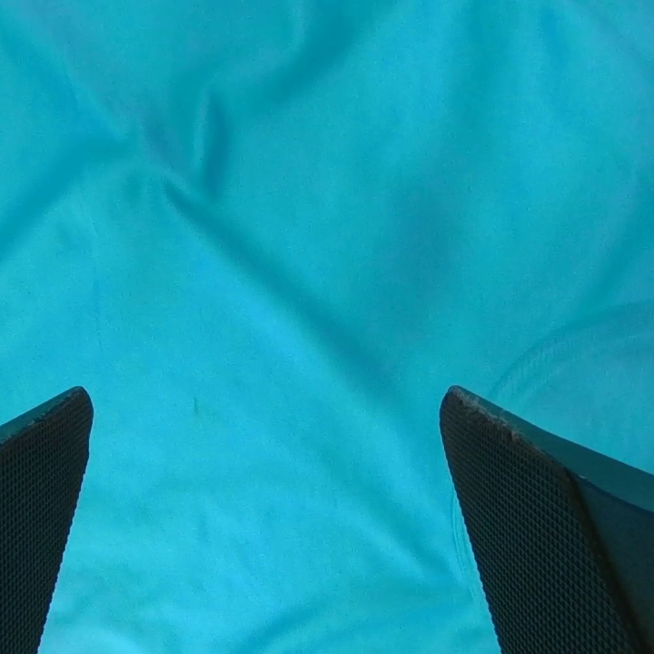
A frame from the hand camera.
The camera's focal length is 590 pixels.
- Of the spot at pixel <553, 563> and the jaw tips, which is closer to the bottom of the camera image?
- The spot at pixel <553, 563> is closer to the bottom edge than the jaw tips.
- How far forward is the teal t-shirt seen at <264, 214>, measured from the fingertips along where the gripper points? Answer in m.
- The teal t-shirt seen at <264, 214>: 0.129 m.
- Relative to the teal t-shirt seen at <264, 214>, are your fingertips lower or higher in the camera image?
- The fingertips are lower in the camera image.
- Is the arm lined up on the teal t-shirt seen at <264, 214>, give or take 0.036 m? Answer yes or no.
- No.
